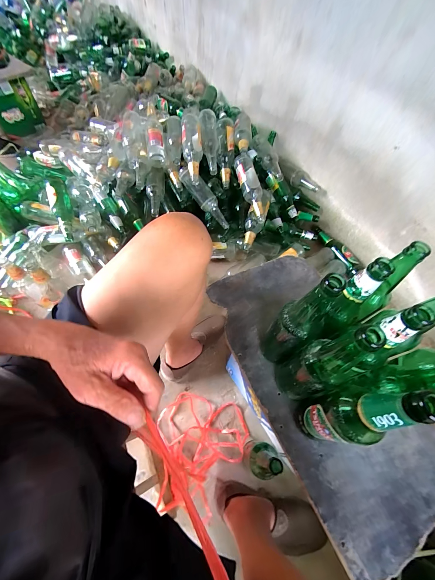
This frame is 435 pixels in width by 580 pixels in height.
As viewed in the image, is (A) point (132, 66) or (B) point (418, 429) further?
(A) point (132, 66)

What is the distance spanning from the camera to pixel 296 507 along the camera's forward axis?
0.580 m

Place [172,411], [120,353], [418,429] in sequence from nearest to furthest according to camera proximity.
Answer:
1. [120,353]
2. [418,429]
3. [172,411]

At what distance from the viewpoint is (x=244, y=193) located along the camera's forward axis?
35.46 inches

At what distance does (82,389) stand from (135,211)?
3.023 feet

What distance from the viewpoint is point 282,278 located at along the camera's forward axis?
613 millimetres

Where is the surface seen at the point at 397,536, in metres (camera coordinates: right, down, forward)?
(0.281, 0.385, 0.379)

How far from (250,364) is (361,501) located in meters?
0.273

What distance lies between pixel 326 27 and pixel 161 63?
1281 millimetres

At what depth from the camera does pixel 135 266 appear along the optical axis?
355 mm

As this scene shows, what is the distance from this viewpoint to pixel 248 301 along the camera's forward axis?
56.4cm

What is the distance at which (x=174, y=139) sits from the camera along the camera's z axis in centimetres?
93.2

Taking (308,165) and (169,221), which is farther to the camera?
(308,165)

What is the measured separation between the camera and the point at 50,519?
8.66 inches

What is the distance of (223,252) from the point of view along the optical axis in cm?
101.4

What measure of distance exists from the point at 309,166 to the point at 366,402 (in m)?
1.032

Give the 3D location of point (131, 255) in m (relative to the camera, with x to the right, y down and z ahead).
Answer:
(-0.127, -0.051, 0.360)

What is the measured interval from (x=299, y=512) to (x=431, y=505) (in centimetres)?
28.4

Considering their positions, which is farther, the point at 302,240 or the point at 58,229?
the point at 302,240

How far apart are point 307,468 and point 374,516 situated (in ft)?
0.386

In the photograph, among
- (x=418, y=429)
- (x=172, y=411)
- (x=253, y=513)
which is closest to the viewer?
(x=418, y=429)

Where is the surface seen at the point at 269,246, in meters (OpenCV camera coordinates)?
(0.215, -0.181, 1.006)

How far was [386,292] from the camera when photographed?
0.382m
